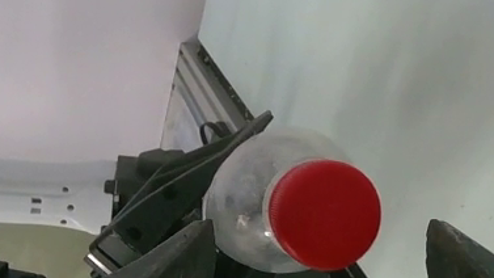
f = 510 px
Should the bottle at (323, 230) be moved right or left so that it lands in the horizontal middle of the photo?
Left
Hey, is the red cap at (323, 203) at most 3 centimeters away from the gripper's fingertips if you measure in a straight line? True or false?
True
